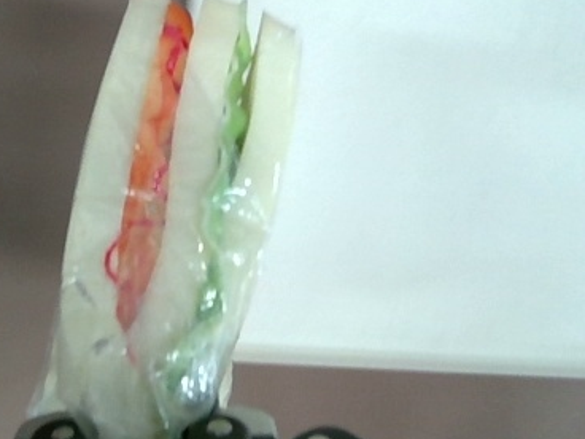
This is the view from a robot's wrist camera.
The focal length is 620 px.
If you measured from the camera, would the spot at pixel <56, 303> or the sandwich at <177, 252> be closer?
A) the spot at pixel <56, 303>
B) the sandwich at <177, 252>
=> B
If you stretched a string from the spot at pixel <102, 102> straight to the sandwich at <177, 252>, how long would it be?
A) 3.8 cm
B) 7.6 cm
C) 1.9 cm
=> A
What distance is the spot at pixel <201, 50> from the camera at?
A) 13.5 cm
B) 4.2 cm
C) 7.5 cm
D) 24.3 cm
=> A
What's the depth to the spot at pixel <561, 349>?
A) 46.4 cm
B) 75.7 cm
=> A
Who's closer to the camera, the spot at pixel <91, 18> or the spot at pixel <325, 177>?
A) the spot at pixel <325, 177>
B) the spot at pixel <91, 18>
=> B
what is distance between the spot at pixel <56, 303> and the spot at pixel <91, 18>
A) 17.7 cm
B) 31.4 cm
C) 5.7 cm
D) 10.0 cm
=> A
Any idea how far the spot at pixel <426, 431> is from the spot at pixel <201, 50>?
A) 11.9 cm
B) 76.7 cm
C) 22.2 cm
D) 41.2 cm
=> D
